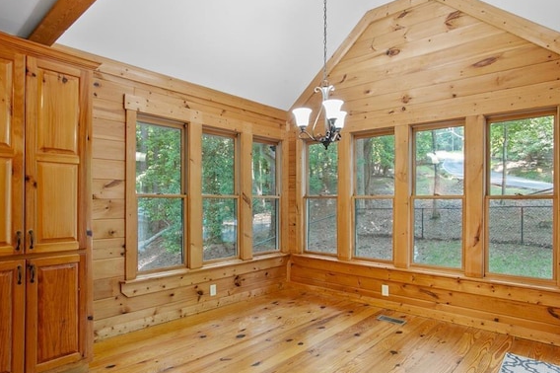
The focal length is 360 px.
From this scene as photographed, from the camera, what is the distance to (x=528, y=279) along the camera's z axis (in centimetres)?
323

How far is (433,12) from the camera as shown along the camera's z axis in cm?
381

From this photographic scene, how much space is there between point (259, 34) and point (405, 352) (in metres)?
3.40

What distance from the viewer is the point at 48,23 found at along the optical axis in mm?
2347

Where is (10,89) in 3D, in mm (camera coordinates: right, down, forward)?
(-1670, -601, 2304)

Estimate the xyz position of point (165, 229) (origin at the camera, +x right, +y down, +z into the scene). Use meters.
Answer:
(-1.21, 0.45, 3.81)

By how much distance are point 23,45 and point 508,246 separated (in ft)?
13.9

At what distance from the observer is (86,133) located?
8.58 feet

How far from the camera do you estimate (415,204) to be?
398 centimetres

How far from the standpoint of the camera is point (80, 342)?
2.53 meters

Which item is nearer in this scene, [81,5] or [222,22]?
[81,5]

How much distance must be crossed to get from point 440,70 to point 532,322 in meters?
2.60

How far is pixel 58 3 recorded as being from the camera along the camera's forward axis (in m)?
2.16

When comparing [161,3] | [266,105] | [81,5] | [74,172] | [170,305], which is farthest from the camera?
[266,105]

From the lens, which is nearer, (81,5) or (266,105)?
(81,5)

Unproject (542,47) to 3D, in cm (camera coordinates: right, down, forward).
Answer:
(237, -125, 317)

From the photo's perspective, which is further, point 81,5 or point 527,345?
point 527,345

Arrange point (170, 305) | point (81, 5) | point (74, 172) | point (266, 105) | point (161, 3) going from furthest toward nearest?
point (266, 105) → point (170, 305) → point (161, 3) → point (74, 172) → point (81, 5)

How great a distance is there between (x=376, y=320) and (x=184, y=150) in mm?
2737

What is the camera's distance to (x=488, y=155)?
3.52 metres

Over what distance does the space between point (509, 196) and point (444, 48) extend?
5.46 ft

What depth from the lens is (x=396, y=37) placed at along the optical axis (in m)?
4.08

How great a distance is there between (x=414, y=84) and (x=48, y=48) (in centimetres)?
336
